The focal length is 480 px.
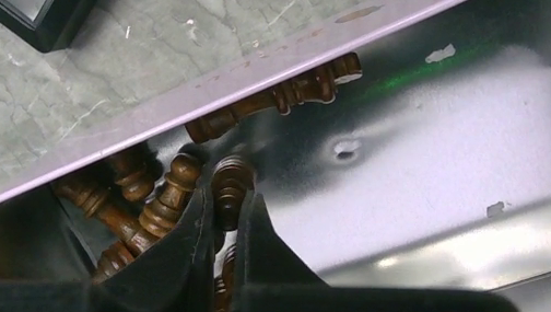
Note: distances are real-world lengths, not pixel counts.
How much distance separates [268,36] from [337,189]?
58 mm

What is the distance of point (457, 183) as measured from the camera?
16.6 centimetres

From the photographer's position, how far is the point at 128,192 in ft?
0.505

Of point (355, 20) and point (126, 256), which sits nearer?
point (355, 20)

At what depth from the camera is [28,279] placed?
0.472 ft

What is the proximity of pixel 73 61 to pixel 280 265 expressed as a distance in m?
0.109

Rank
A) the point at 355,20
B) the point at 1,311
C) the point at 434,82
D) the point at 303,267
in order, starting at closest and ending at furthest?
the point at 1,311 → the point at 303,267 → the point at 355,20 → the point at 434,82

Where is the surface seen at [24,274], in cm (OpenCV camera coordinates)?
(-7.8, 3.7, 14.3)

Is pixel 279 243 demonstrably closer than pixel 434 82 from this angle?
Yes

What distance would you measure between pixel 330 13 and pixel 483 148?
0.068 meters

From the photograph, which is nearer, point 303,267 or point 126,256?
point 303,267

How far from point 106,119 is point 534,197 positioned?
0.150m

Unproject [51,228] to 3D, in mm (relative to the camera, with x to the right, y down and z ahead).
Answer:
(-79, 25, 164)

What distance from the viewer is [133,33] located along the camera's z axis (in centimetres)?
15.1

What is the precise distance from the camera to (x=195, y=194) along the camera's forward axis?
13.8 centimetres

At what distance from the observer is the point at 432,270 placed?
0.587ft

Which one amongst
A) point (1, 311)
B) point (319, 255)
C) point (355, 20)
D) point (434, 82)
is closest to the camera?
point (1, 311)

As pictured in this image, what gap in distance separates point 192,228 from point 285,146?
6.4cm

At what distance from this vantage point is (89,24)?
150 millimetres

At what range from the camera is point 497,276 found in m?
0.179

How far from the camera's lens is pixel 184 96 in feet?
0.449

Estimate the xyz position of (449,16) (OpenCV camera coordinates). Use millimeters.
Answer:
(52, -42, 145)

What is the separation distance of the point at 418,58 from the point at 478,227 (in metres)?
0.065
